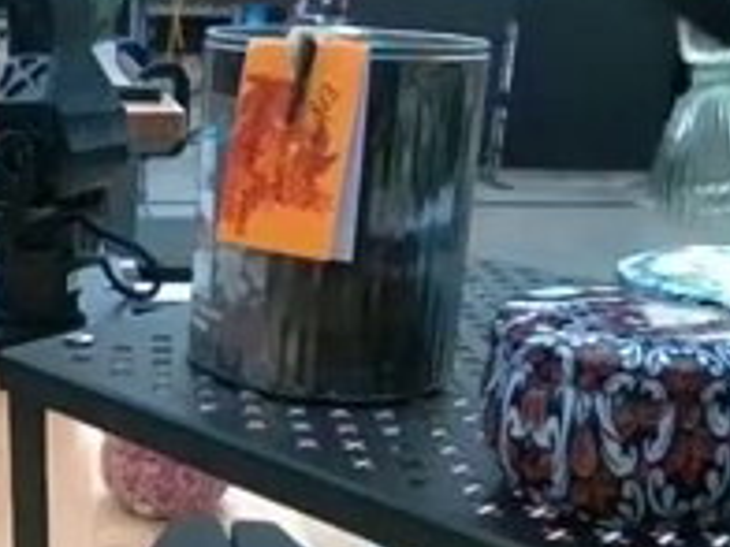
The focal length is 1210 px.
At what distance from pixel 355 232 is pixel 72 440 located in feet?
1.20

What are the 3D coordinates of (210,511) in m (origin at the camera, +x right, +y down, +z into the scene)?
(-0.072, 0.111, 0.555)

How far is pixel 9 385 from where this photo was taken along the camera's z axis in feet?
1.11

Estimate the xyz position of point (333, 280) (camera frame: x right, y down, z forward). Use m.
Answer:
(-0.009, 0.002, 0.311)

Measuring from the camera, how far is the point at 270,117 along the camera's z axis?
11.78 inches

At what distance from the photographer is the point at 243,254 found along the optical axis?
0.32 meters

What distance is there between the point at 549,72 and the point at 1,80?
4.51 m

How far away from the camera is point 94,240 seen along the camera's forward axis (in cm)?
75.0

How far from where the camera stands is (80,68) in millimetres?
711

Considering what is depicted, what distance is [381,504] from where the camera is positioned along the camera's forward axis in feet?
0.88

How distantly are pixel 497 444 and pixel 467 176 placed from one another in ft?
0.28

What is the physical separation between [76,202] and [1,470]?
203 mm

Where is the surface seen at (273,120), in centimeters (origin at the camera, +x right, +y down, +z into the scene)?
(-2.3, -3.7, 29.8)

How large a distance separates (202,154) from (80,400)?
0.244ft

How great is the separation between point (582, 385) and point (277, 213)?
0.283 ft

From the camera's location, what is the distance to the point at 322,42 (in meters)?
0.29

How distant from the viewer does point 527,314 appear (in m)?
0.28

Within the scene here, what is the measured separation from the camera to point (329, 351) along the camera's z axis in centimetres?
31.7
